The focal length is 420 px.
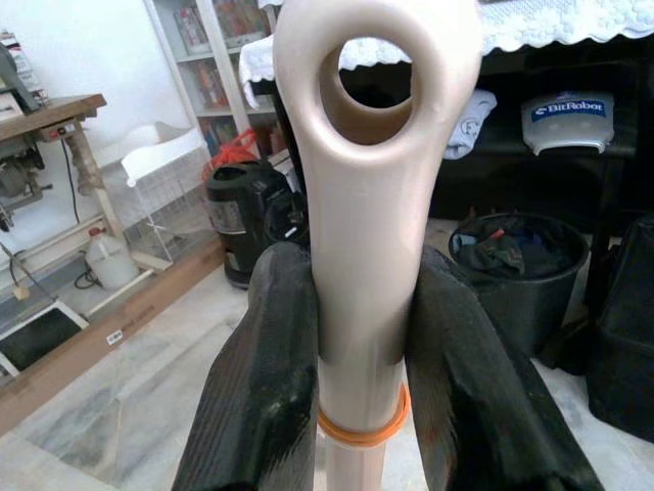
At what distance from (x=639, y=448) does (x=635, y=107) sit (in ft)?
2.26

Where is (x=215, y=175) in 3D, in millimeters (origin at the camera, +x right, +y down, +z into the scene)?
(-372, -210, 1330)

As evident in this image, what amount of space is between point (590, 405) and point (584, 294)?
0.30m

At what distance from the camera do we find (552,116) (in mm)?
894

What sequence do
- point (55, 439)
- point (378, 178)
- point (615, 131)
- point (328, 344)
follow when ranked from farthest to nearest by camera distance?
point (55, 439), point (615, 131), point (328, 344), point (378, 178)

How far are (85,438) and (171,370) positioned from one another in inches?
9.75

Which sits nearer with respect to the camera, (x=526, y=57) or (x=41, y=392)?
(x=526, y=57)

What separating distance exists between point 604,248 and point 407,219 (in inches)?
42.61

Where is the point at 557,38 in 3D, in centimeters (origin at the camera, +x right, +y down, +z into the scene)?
(44.7, -40.0, 82.0)

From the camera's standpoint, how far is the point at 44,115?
114.7cm

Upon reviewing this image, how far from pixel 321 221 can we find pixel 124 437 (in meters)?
1.17

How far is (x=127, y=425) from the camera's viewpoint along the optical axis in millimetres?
1038

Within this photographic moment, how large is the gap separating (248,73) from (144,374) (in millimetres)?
936

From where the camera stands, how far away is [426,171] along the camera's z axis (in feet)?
0.21

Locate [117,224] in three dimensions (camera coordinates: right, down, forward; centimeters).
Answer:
(-81.7, -6.3, 157.7)

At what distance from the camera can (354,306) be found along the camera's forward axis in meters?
0.08

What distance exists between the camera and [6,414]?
1093 mm

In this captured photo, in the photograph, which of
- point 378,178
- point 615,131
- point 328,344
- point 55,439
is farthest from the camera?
point 55,439

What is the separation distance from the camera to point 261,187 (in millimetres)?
1223

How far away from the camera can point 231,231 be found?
4.254 feet

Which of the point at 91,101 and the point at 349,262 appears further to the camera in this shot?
the point at 91,101

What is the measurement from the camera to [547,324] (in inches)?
35.23
